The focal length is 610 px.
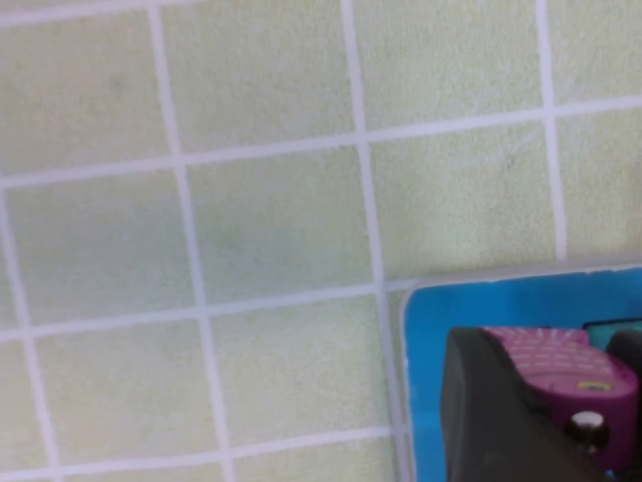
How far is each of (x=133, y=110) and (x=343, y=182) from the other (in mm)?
55

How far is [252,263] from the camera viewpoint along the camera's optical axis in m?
0.157

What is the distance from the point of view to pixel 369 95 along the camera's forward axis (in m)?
0.151

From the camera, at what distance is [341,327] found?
0.519ft

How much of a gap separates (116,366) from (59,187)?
0.159 feet

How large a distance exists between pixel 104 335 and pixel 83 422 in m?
0.024

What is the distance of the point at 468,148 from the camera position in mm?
152

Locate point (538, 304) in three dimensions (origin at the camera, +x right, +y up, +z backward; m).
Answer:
(0.055, -0.014, -0.151)

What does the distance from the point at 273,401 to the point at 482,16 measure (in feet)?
0.360

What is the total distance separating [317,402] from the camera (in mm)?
160

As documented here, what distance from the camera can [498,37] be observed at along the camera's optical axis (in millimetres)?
149

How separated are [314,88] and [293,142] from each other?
14 mm

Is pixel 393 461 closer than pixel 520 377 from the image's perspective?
No

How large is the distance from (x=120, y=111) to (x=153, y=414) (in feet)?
0.258

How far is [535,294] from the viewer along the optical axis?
15.1cm

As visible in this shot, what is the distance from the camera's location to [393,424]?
0.160 m

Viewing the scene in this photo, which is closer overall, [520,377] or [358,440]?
[520,377]

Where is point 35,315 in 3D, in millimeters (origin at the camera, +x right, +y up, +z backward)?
(-73, -17, -160)

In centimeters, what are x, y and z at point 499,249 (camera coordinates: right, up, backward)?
(4.7, 0.0, -15.5)

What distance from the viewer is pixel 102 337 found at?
160mm

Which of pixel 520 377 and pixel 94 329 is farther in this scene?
pixel 94 329
